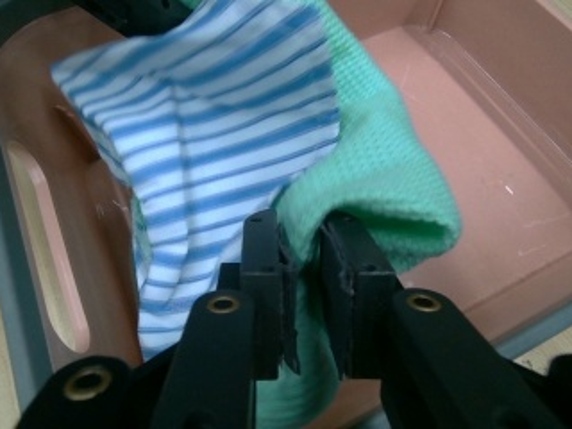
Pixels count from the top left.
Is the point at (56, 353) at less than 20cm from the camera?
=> yes
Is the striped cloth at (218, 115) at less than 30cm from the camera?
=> yes
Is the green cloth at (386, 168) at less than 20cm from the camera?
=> yes
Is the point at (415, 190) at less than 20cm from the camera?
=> yes
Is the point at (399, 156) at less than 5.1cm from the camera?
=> no
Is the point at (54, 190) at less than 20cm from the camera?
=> yes
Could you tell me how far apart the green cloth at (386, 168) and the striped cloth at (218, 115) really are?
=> Close to 5.8cm.
